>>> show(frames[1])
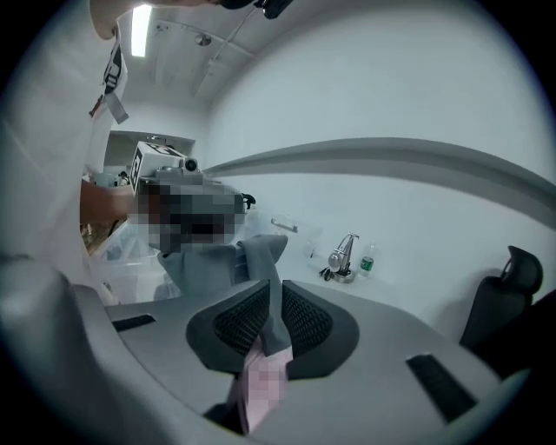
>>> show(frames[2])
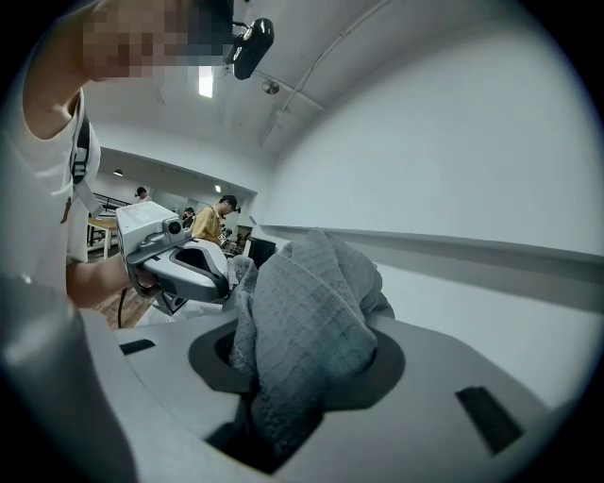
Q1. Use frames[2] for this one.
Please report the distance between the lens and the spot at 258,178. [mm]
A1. Maybe 2823 millimeters.

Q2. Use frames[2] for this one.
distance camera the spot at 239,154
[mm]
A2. About 2583 millimeters from the camera.

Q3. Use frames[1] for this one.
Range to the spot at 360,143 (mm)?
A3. Roughly 569 millimeters from the viewpoint.

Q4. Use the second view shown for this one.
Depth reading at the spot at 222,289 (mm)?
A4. About 126 millimeters from the camera.

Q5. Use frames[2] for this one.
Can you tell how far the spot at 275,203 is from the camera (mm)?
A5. It's roughly 2214 millimeters from the lens.

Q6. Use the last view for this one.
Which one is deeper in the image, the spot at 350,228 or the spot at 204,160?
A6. The spot at 204,160 is further.

